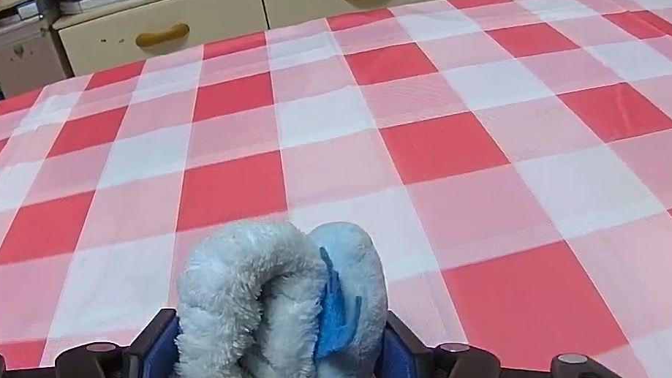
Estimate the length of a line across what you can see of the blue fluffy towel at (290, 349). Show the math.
Physical span ≈ 4.4 cm
Edge pixels: (181, 328), (373, 366)
Apparent span = √((373 − 181)² + (366 − 328)²) = 196 px
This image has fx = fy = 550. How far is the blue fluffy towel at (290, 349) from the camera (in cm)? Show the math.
Depth = focal length × physical span / apparent span = 550 × 4.4 / 196 = 12.3 cm
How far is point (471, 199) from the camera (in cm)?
21.8
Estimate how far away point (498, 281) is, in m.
0.180
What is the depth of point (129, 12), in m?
1.203
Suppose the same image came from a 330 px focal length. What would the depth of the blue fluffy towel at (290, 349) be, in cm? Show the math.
Depth = focal length × physical span / apparent span = 330 × 4.4 / 196 = 7.4 cm
